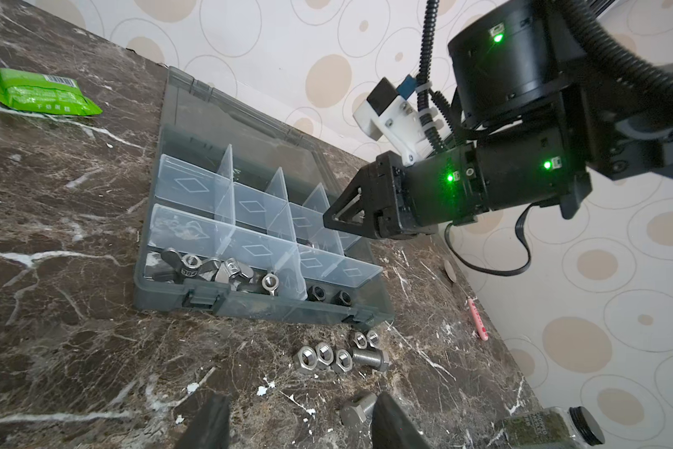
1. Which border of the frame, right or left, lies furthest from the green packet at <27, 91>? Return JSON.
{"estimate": "right"}
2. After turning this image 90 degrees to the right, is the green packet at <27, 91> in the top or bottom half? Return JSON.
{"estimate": "top"}
